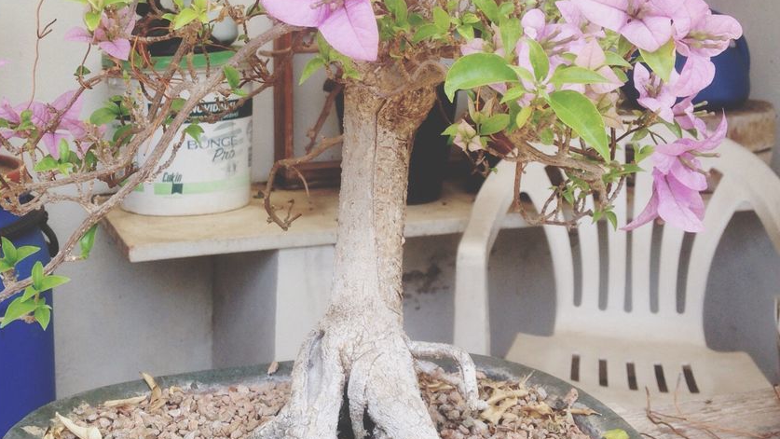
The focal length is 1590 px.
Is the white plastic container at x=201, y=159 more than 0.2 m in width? No.
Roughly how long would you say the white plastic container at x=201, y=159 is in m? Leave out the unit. 0.17
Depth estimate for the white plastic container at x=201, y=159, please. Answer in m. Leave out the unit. 1.56
